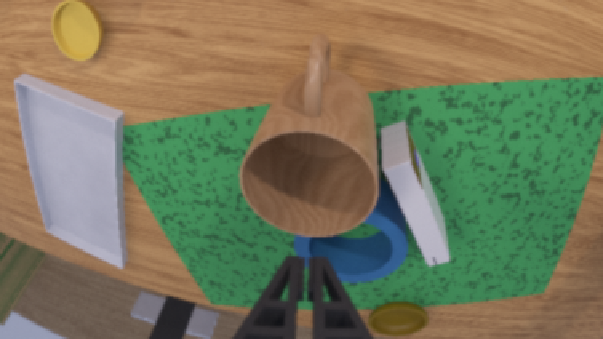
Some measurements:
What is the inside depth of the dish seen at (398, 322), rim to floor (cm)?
1.3 cm

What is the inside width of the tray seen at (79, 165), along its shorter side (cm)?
13.8 cm

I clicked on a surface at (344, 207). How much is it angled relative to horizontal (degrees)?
89 deg

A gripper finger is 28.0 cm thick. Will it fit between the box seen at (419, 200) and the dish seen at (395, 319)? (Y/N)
N

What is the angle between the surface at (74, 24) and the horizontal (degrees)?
0 deg

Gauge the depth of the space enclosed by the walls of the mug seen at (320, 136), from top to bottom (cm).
8.8 cm

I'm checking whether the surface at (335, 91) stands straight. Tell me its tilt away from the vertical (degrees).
2 deg

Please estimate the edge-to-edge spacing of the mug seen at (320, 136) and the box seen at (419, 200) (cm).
0.6 cm

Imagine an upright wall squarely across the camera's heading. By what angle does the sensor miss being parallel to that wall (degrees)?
51 deg

